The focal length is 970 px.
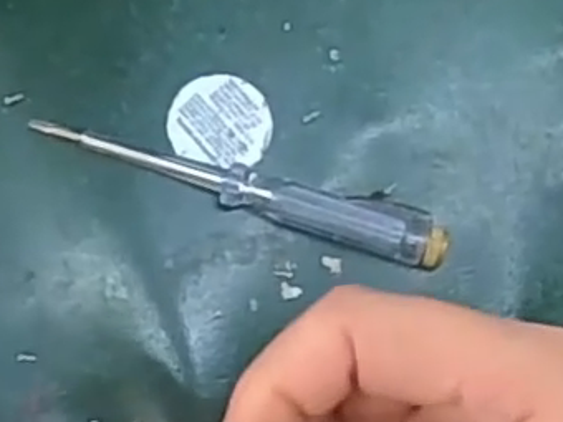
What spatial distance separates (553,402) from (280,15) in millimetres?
194

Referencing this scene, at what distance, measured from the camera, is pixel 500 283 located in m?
0.32

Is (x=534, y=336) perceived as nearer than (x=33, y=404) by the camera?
Yes

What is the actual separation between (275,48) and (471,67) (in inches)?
2.64

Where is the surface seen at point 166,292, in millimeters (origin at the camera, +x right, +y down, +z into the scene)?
(-38, 27, 318)

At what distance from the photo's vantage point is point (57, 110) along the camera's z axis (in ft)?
1.06

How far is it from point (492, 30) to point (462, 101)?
1.07 inches

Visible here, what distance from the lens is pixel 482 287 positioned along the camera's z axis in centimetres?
32.4

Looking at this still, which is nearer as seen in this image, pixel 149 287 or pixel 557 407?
pixel 557 407

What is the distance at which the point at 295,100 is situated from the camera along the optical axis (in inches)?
12.96

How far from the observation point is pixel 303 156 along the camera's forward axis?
1.072 ft

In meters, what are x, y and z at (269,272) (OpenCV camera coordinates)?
(-0.004, 0.020, 0.322)

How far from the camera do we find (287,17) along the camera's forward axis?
0.33 metres

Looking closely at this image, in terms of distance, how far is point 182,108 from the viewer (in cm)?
32.6

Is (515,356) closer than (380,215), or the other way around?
(515,356)

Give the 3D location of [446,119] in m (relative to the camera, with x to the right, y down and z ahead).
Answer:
(0.056, -0.031, 0.329)

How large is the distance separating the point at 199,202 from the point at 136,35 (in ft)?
0.20

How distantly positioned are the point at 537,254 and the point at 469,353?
0.508 ft

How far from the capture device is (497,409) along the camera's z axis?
0.18m

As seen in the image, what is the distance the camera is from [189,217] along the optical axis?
0.32m

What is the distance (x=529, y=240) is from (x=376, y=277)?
5.3 centimetres
